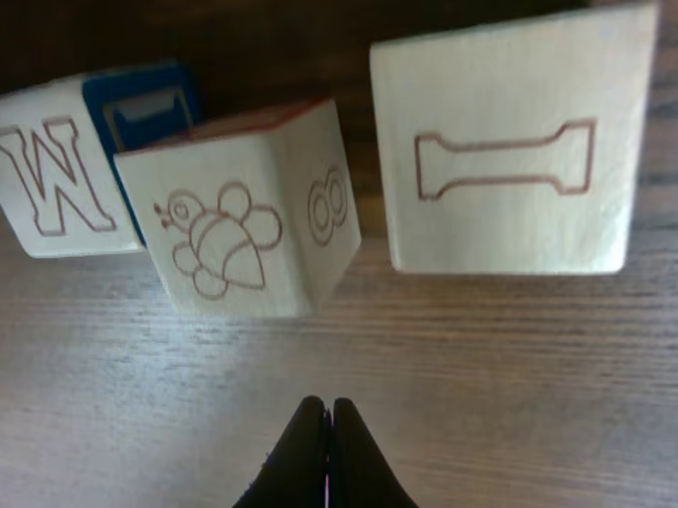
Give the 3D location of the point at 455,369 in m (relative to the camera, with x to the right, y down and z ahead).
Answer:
(0.027, 0.027, 0.109)

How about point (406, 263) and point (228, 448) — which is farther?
point (228, 448)

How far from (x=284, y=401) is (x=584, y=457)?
3.02 inches

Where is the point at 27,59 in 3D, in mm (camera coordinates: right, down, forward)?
(-73, -46, 104)

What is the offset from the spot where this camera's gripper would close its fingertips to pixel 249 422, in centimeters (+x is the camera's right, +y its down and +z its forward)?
(-2.5, 1.7, 4.5)

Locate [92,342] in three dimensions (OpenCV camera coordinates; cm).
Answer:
(-8.0, 2.9, 14.5)

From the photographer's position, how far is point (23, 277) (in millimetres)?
141

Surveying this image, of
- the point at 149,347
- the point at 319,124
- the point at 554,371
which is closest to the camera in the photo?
the point at 319,124

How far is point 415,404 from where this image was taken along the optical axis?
0.117m

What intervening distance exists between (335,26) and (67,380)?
151 mm

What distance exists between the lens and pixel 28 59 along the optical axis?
0.104 meters

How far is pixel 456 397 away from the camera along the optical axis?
0.368 feet

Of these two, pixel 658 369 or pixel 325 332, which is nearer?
pixel 658 369

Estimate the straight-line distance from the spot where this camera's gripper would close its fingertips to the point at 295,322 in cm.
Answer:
2.9

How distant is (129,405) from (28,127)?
4.41 inches

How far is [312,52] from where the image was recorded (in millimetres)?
85

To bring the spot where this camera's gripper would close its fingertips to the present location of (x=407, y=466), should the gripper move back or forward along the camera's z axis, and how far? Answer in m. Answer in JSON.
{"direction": "forward", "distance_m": 0.033}

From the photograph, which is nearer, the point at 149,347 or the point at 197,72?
the point at 197,72

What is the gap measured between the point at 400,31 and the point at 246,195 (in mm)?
41

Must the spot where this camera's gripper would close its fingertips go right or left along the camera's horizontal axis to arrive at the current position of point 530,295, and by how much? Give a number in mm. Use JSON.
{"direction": "right", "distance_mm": 42}

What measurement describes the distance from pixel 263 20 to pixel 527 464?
11.8cm

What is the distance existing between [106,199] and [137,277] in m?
0.055

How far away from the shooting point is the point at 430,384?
0.113m

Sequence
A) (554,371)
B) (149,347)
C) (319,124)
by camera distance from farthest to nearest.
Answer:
(149,347), (554,371), (319,124)

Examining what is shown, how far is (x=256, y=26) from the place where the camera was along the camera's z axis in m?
0.086

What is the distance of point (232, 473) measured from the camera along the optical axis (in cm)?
15.5

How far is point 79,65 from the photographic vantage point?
0.101 m
